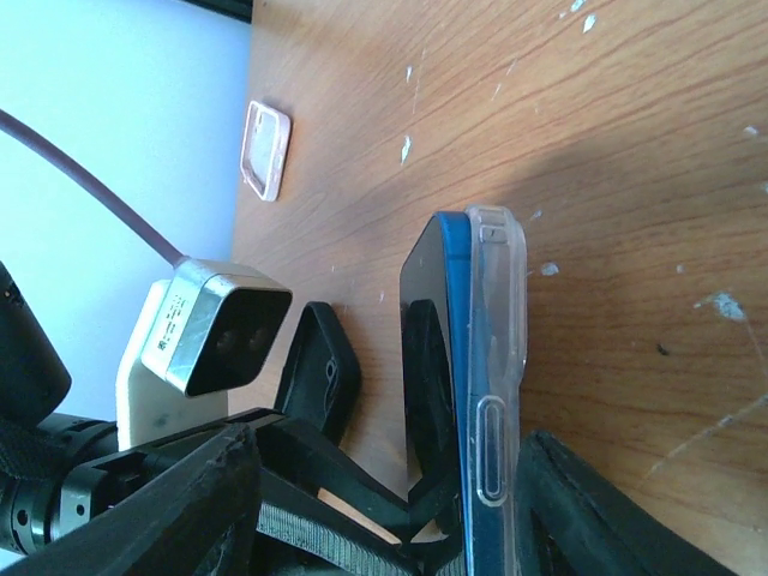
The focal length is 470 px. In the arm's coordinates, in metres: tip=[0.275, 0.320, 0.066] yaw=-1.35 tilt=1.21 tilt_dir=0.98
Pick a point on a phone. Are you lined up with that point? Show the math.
Phone: pixel (462, 276)
Where the gripper would land, going straight down: (586, 437)
Gap right in the picture ~ 0.014 m (as if seen from straight overhead; perspective puts the point's pixel left of the landing spot)
Gap up in the picture ~ 0.034 m
Picture right, in the arm's axes = (cos(yaw), sin(yaw)) = (cos(-1.35), sin(-1.35)) = (0.219, -0.976)
Picture up, in the arm's axes = (-sin(yaw), cos(yaw)) = (0.976, 0.219)
Move = gap right * picture right + gap up * picture up = 0.014 * (0.219, -0.976) + 0.034 * (0.976, 0.219) = (0.036, -0.006) m
Target = tip + move = (0.275, 0.320) + (0.036, -0.006) = (0.311, 0.314) m
Length of the move = sqrt(0.036**2 + (-0.006)**2) = 0.036 m
Lined up (within 0.02 m)? 0.036 >= 0.02, so no
